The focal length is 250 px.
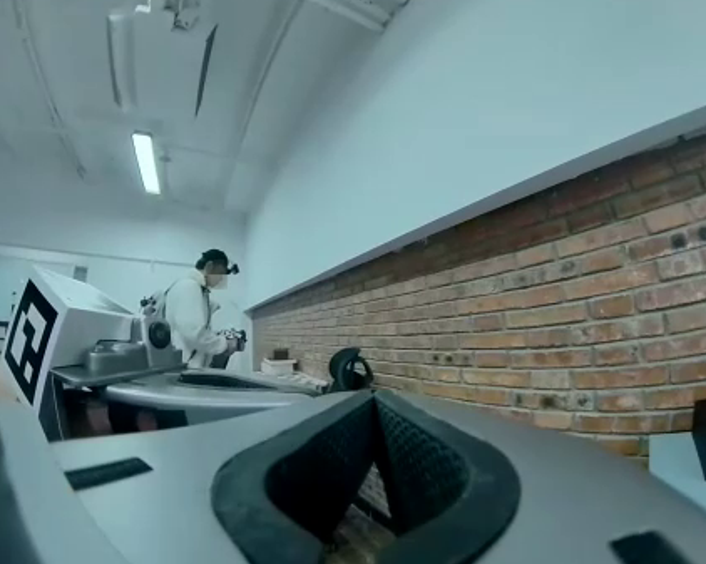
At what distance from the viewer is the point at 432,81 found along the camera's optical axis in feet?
2.600

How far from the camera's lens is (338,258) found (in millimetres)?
1316

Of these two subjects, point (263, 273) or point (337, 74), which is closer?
point (337, 74)

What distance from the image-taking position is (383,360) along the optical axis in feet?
3.844

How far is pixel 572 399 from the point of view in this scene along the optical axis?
49.6 centimetres

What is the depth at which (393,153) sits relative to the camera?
0.981 m

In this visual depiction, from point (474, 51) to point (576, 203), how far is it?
639mm

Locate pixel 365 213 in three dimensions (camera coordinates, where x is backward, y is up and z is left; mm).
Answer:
(-1131, 316, -56)

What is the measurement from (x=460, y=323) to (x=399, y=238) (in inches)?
15.49

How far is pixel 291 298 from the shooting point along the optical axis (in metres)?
2.323

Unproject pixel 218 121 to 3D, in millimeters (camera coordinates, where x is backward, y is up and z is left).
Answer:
(-2230, 1661, 1453)

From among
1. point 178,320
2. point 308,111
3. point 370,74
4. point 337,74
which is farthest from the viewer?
point 308,111

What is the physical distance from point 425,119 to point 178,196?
4.202m

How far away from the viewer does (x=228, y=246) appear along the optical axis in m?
4.056

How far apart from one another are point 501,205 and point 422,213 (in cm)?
26.5

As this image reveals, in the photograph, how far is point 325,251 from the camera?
4.792 ft

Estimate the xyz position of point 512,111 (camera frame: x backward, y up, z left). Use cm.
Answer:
(-53.5, 47.6, -44.0)

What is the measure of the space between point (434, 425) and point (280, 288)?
2.219 meters

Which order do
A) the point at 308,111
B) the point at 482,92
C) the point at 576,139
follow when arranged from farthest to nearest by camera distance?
the point at 308,111 > the point at 482,92 > the point at 576,139

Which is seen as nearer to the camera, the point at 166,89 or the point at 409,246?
the point at 409,246

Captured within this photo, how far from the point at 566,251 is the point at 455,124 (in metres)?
0.533

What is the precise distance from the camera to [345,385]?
0.909 meters

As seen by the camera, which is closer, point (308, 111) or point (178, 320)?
point (178, 320)
